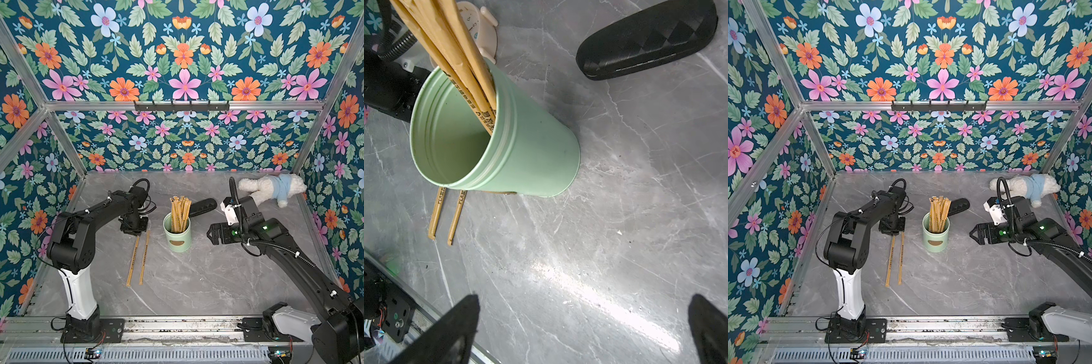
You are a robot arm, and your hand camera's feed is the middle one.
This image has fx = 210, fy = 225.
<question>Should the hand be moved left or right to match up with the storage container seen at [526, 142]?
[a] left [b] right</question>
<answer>[a] left</answer>
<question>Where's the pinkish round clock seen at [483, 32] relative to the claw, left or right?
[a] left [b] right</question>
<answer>[a] left</answer>
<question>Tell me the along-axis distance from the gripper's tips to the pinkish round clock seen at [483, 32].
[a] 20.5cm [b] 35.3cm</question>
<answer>[b] 35.3cm</answer>
